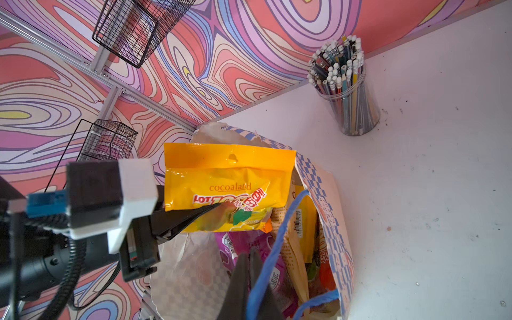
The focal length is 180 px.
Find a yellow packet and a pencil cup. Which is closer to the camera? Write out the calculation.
Yellow packet: at (212, 174), depth ≈ 17.7 cm
Pencil cup: at (356, 111), depth ≈ 34.6 cm
Depths: 17.7 < 34.6
Closer: yellow packet
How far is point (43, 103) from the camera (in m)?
0.608
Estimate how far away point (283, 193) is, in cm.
19.7
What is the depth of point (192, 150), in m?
0.171
